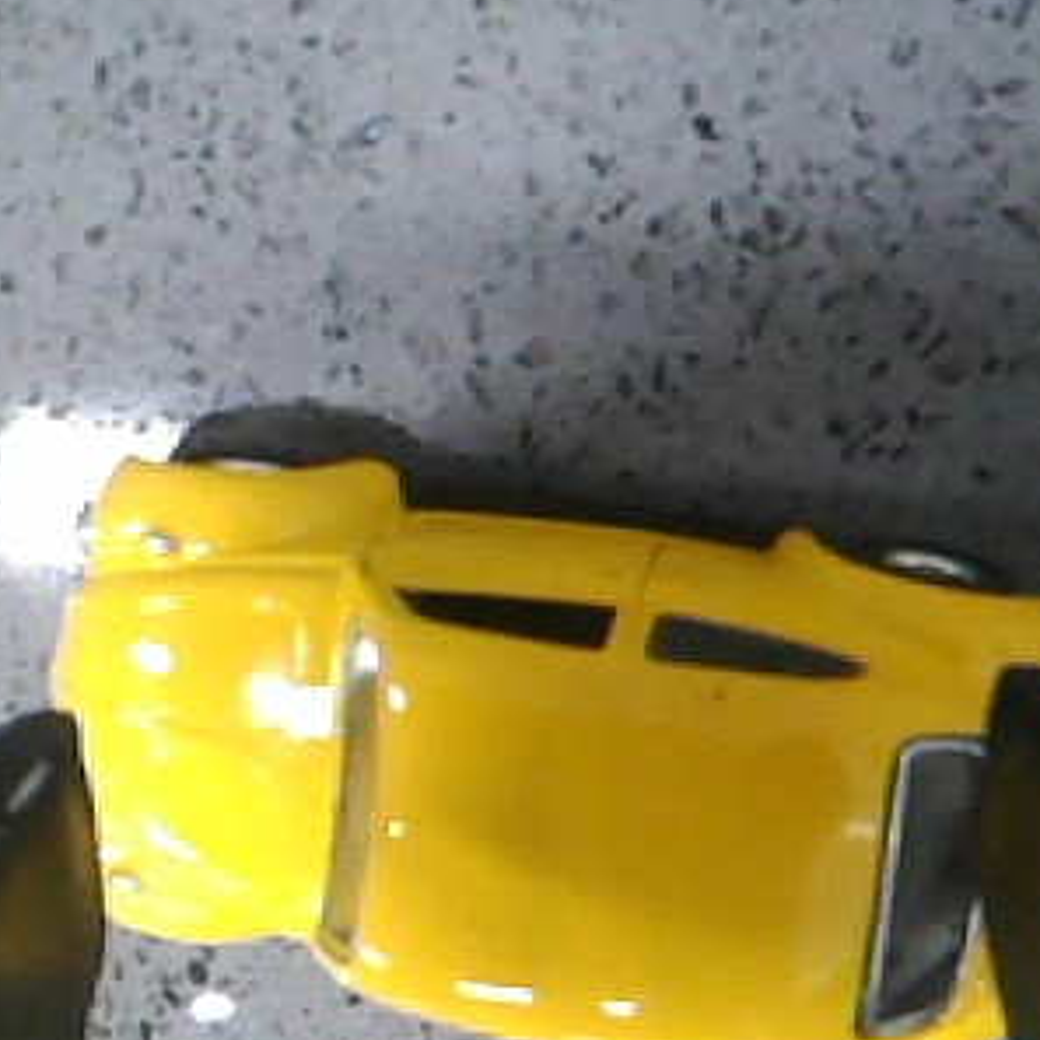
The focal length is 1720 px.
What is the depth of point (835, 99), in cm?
17.0
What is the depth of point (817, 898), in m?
0.142
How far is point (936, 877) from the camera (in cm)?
14.4
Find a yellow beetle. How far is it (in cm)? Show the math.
Location: (583, 786)
Endpoints: (528, 1039), (614, 527)
Size in pixels = √((614 - 528)² + (1039 - 527)²) = 519 px
Real size ≈ 4.4 cm
Distance = focal length · real size / size in pixels = 1720 · 4.4 / 519 = 14.6 cm
